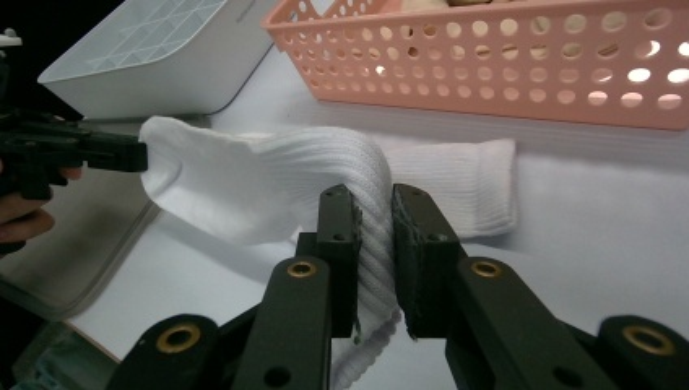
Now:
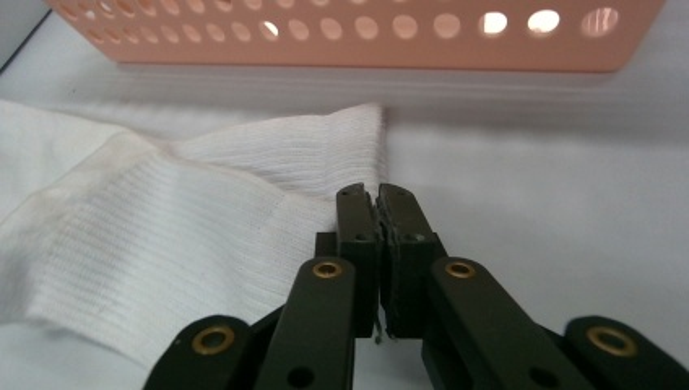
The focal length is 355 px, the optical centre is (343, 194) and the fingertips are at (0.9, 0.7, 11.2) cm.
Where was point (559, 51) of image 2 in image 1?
[641, 115]
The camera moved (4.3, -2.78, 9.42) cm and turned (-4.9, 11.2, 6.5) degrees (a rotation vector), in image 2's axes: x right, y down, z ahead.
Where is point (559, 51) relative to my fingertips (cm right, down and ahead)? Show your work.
Same point in image 1: (641, 115)
Lens distortion: small, but the point shifts too little to triangulate reliably
Depth ≈ 11.8 cm
Right of the camera = (x - centre x) · depth / focal length = (559 - 343) · 11.8 / 355 = 7.2 cm
Down from the camera = (y - centre y) · depth / focal length = (51 - 194) · 11.8 / 355 = -4.8 cm
Offset = (right, down, depth) - fingertips = (7.2, -4.8, 11.8) - (0.9, 0.7, 11.2) = (6.3, -5.5, 0.6) cm
Would closing now pinch that exact spot? no
